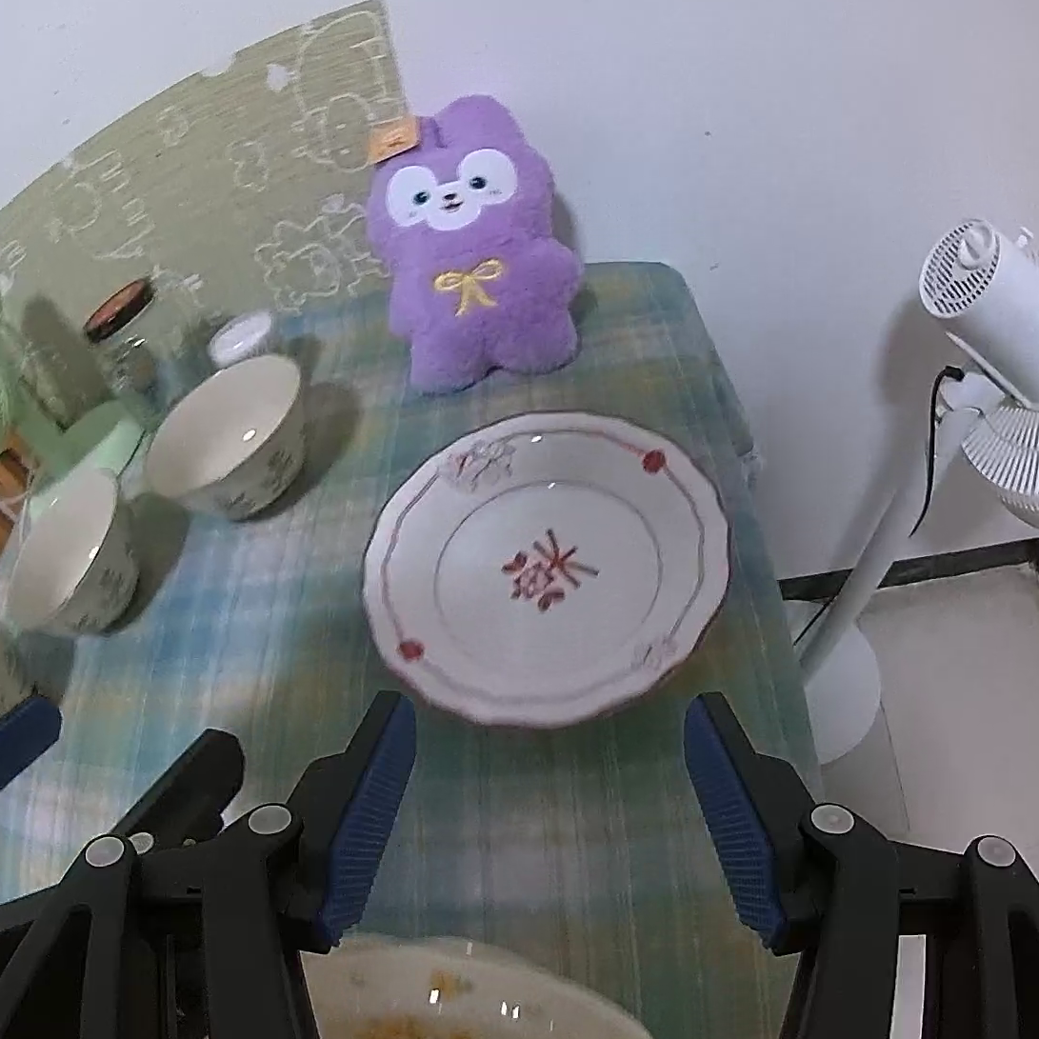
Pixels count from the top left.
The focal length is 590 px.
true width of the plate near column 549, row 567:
17 cm
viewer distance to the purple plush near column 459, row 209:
33 cm
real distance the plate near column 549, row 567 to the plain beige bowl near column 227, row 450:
25 cm
